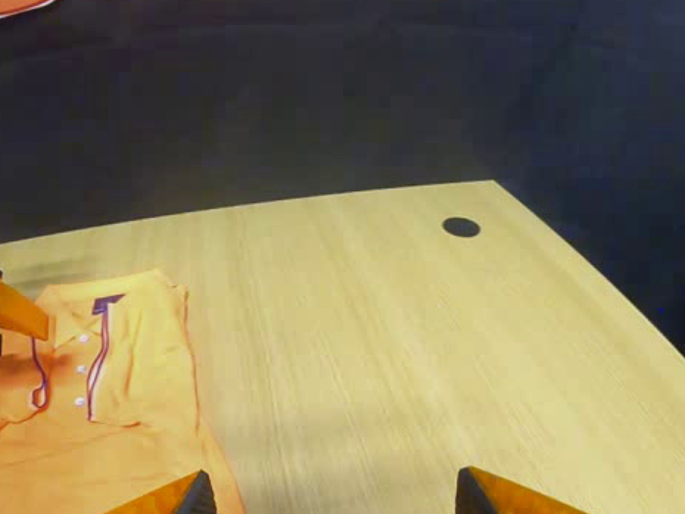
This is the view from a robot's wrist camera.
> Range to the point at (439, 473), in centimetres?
31.0 cm
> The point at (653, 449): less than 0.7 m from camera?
Yep
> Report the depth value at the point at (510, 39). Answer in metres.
0.566 m
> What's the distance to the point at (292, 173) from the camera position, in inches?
26.3 in
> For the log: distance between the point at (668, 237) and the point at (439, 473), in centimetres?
78.8 cm
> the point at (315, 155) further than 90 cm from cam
Nope
